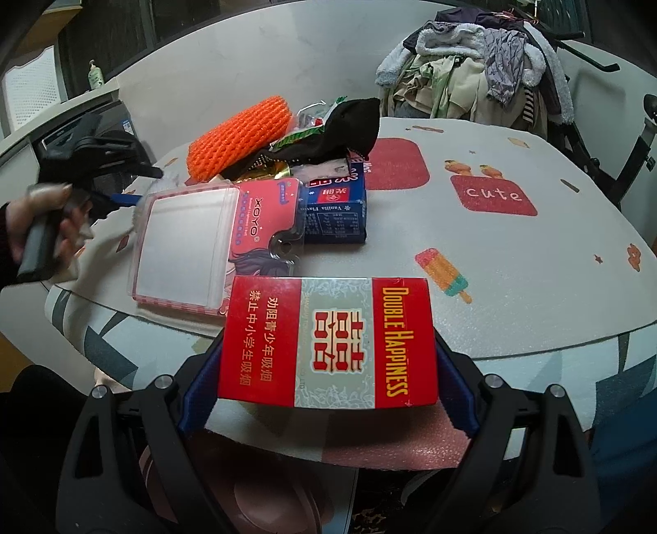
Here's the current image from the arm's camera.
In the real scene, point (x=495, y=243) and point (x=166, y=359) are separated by 27.3 cm, point to point.
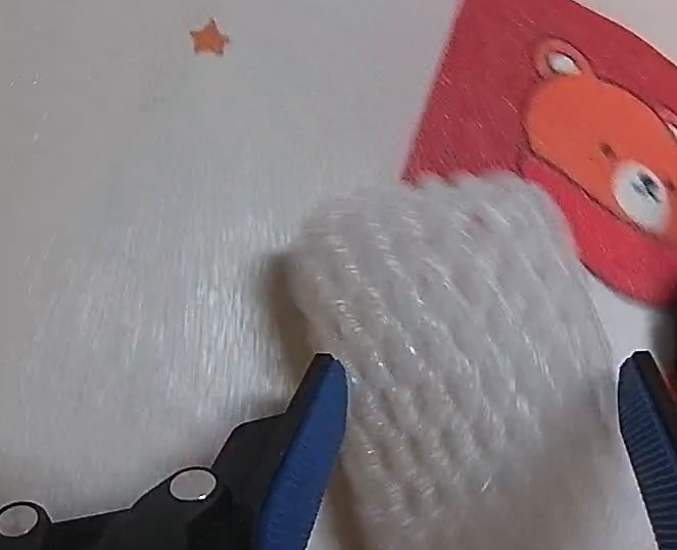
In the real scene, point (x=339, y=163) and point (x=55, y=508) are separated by 12.0 cm, point to point.
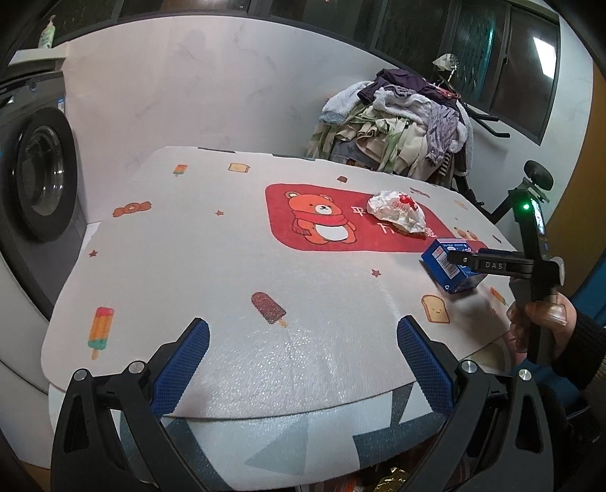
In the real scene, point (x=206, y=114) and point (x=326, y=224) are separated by 91.1 cm, point to point.
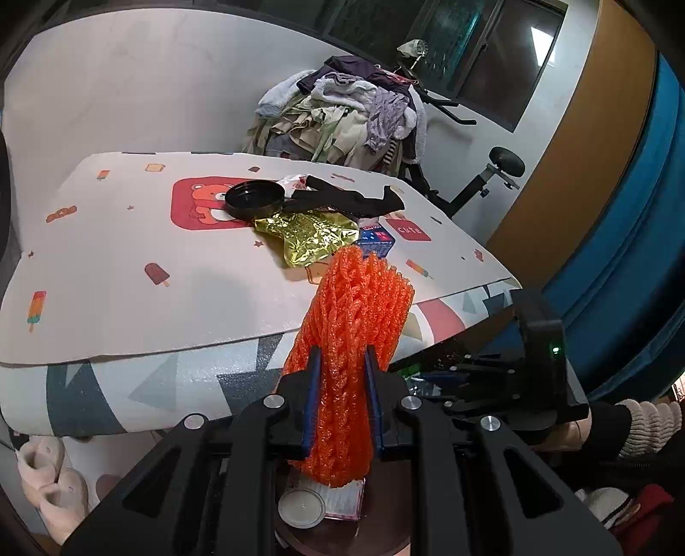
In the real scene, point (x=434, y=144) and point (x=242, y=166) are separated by 141.8 cm, point to point.
